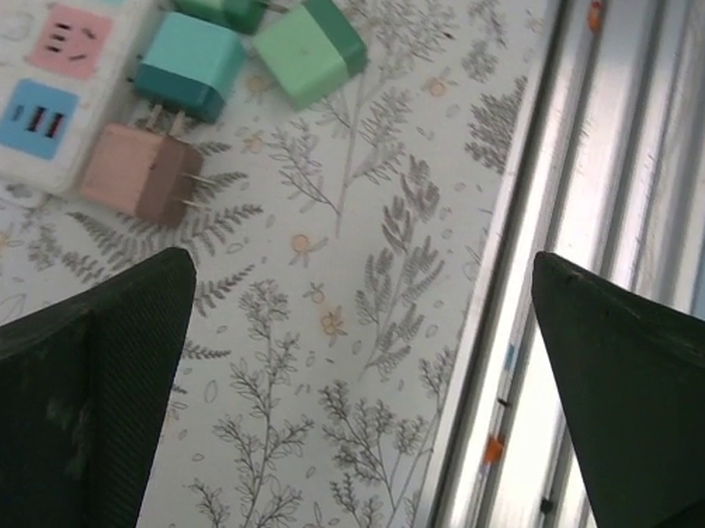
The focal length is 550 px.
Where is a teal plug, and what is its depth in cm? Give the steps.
Position in the image: (188, 65)
Edge pixels: (148, 47), (234, 83)
Span in the image = sqrt((234 - 148)^2 + (83 - 47)^2) = 93 px
Actual span ≈ 4.5 cm
Distance from the camera = focal length * actual span / span in the image = 550 * 4.5 / 93 = 26.6 cm
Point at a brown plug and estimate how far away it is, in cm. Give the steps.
Position in the image: (143, 174)
Edge pixels: (93, 153), (191, 192)
Span in the image = sqrt((191 - 93)^2 + (192 - 153)^2) = 105 px
Actual span ≈ 4.9 cm
Distance from the camera = focal length * actual span / span in the image = 550 * 4.9 / 105 = 25.7 cm
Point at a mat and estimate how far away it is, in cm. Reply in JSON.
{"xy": [334, 319], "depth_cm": 27.0}
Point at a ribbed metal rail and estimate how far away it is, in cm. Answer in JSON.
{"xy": [586, 135], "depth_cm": 28.2}
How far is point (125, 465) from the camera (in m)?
0.108
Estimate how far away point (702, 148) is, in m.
0.277
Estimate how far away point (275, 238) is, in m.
0.279
